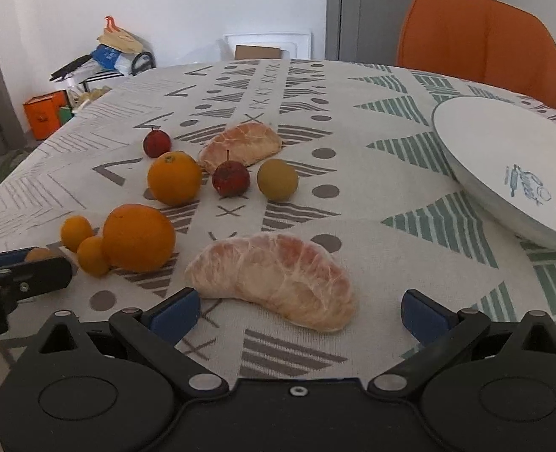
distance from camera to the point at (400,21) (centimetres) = 124.1
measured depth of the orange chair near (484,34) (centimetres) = 52.0
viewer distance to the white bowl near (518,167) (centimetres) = 22.3
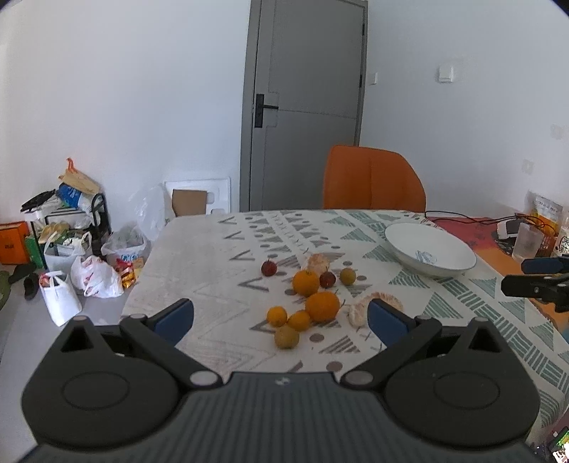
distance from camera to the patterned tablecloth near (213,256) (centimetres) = 45.1
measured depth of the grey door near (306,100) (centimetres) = 165.4
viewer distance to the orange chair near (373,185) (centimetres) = 100.0
